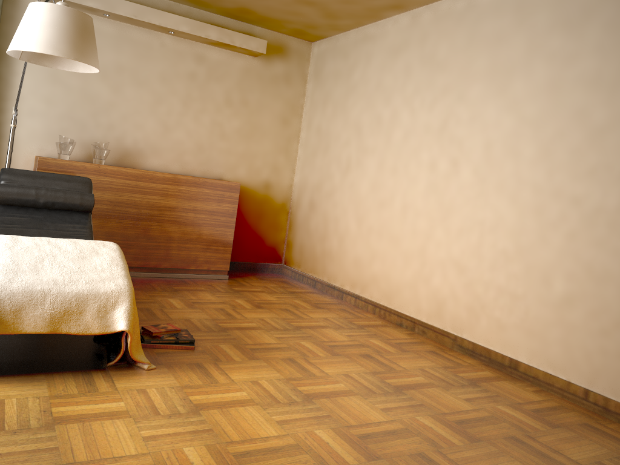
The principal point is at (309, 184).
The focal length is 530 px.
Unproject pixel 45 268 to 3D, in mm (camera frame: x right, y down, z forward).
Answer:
(-1176, 374, 2379)

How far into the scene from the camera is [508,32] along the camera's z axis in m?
3.46

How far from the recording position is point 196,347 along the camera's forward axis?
288 cm

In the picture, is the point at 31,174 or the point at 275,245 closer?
the point at 31,174

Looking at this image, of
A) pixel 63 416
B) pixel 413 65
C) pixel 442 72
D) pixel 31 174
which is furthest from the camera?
pixel 413 65

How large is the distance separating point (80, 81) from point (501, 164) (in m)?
3.49

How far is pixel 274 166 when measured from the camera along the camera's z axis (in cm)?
556

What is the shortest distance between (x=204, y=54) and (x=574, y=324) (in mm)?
3872

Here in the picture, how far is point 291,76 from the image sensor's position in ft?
18.4

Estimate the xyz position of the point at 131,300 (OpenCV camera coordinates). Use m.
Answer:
(-0.81, 0.52, 2.42)

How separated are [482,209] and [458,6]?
1.52 metres

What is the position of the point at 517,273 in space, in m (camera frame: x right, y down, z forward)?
(1.24, 0.53, 3.19)

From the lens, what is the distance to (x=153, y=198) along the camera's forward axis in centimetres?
452

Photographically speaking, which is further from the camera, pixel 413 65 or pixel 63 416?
pixel 413 65

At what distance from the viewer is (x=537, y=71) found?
127 inches

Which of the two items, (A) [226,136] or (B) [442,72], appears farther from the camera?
(A) [226,136]

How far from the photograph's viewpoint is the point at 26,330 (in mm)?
2187

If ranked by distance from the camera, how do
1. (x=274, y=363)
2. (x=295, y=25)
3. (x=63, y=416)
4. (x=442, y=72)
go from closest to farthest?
(x=63, y=416)
(x=274, y=363)
(x=442, y=72)
(x=295, y=25)

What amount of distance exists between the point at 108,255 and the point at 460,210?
7.41ft

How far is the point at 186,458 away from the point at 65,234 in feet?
6.79

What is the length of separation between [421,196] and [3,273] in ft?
9.02

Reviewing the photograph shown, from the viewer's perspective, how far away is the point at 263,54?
5231 millimetres

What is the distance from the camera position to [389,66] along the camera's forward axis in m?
4.51
